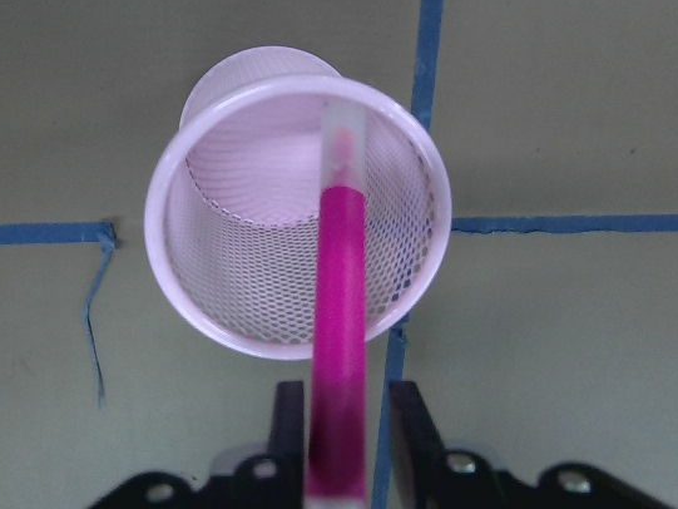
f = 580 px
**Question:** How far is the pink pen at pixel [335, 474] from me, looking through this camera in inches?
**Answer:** 5.6 in

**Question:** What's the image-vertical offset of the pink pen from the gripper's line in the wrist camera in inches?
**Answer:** down 0.2 in

